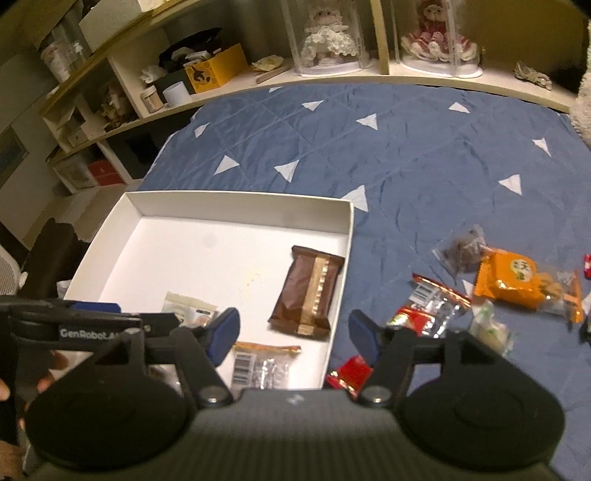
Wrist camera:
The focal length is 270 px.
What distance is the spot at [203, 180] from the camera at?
37.8 centimetres
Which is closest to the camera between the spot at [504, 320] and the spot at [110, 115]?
the spot at [504, 320]
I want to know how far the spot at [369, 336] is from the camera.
9.7 centimetres
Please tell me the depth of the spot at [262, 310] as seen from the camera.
25.5 centimetres
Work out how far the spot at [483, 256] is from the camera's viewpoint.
21.5 centimetres
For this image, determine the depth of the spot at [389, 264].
25.8 centimetres
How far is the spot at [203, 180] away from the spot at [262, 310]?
22.6 centimetres
